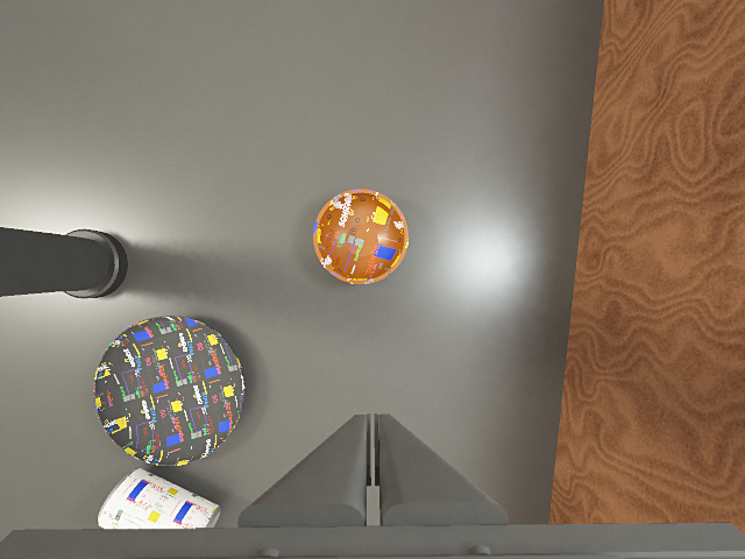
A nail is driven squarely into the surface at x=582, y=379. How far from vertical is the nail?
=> About 90 degrees
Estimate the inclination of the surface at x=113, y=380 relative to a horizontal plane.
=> About 33 degrees
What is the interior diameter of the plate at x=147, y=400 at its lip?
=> About 18.7 centimetres
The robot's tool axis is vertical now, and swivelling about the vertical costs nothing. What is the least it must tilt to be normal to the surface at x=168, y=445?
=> About 27 degrees
